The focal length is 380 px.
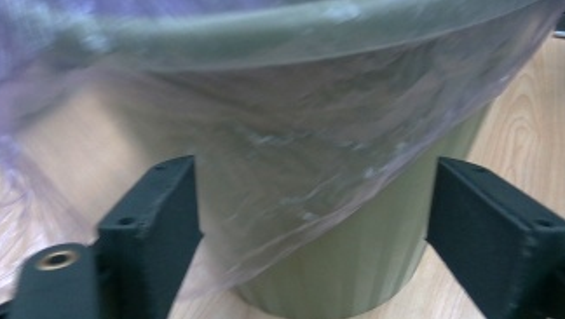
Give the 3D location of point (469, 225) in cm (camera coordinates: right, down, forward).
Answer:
(4.3, 1.5, 8.6)

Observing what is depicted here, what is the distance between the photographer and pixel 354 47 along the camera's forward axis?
0.252 ft

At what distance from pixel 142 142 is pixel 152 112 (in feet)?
0.038

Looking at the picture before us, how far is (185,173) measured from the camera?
0.307ft

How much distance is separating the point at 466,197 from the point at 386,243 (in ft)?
0.316

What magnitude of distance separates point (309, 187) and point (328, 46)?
0.192 ft

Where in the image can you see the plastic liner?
[131,152]

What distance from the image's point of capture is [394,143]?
0.114m

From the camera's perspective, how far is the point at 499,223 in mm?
76

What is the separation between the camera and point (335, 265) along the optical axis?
18.2 cm

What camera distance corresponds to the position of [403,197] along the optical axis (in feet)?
0.515

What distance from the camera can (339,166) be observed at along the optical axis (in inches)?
4.68

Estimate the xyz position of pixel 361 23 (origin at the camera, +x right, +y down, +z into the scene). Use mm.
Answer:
(16, -27, 76)

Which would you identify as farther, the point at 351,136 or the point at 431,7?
the point at 351,136

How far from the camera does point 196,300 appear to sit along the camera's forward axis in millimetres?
247

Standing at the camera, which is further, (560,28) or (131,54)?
(560,28)

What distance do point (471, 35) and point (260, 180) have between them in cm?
7.2

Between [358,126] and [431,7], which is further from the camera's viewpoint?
[358,126]
